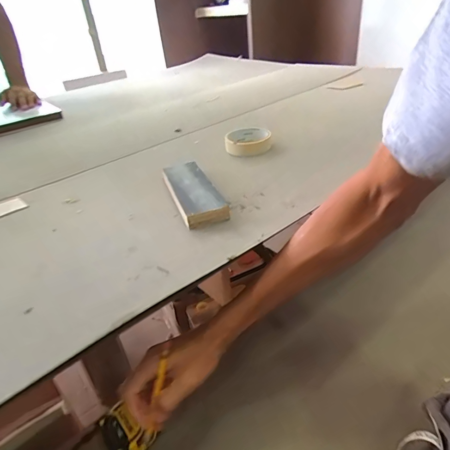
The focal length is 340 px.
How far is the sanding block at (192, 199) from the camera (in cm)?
50.4
